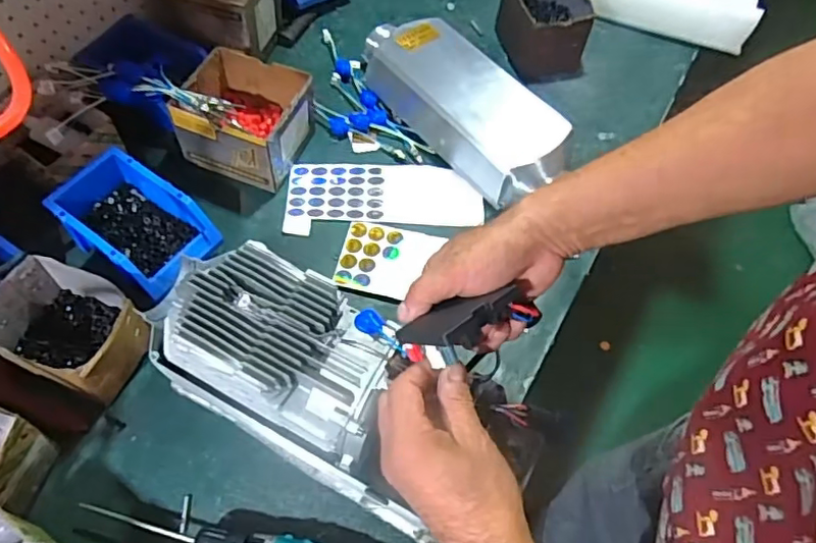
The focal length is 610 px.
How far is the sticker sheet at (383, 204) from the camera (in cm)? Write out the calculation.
Edge pixels: (286, 199), (482, 199)
Physical size ~ 26.6 cm
Size in pixels = 482 - 286 = 196 px
Distance from the camera = focal length * physical size / size in pixels = 610 * 26.6 / 196 = 82.8 cm
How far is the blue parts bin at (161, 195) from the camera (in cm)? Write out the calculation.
Edge pixels: (66, 181), (170, 290)
Physical size ~ 18.5 cm
Size in pixels = sqrt((170 - 66)**2 + (290 - 181)**2) = 151 px
Distance from the camera = focal length * physical size / size in pixels = 610 * 18.5 / 151 = 74.7 cm
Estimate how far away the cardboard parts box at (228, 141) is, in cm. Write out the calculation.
Edge pixels: (168, 104), (300, 150)
Physical size ~ 18.9 cm
Size in pixels = sqrt((300 - 168)**2 + (150 - 104)**2) = 140 px
Distance from the camera = focal length * physical size / size in pixels = 610 * 18.9 / 140 = 82.3 cm
